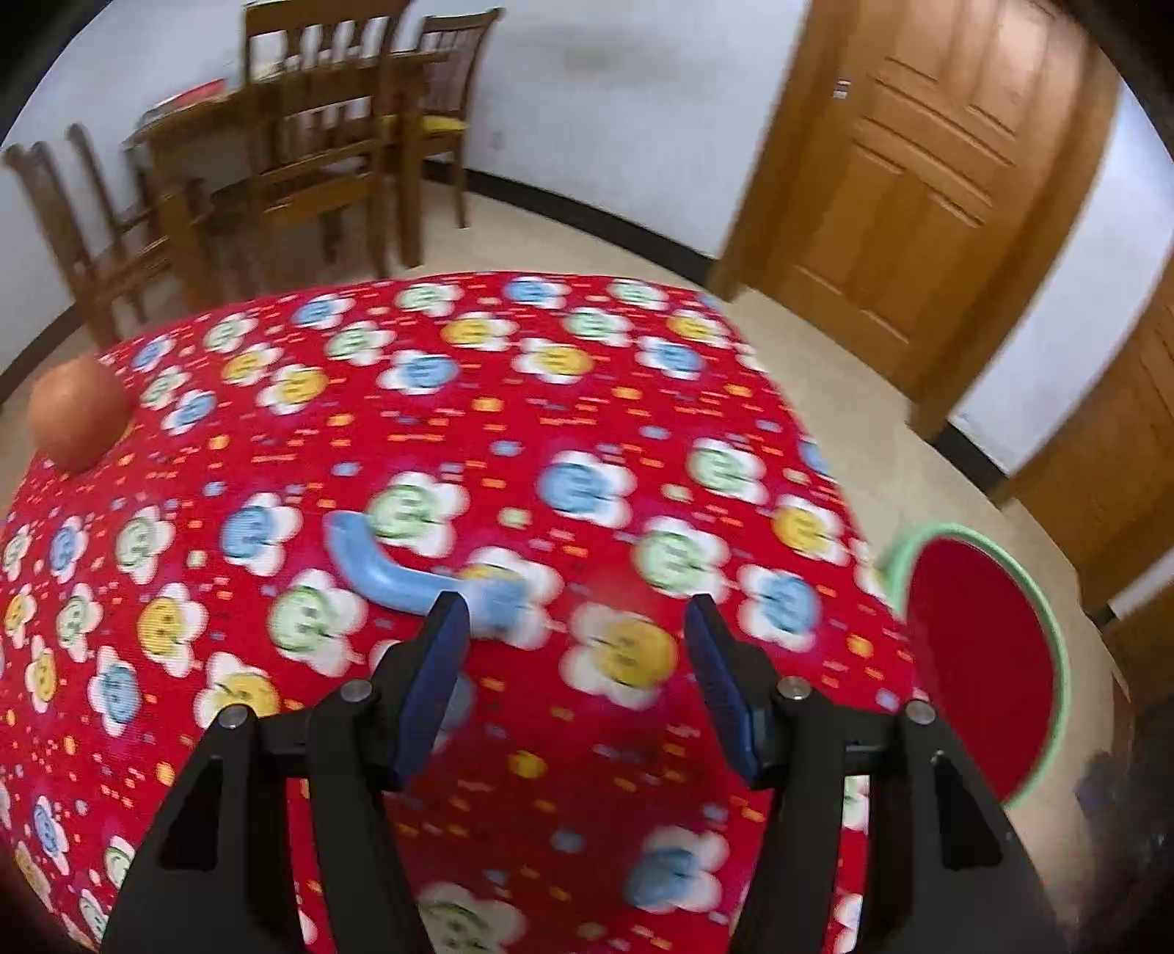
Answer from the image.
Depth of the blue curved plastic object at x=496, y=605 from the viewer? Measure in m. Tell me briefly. I'd say 0.145 meters.
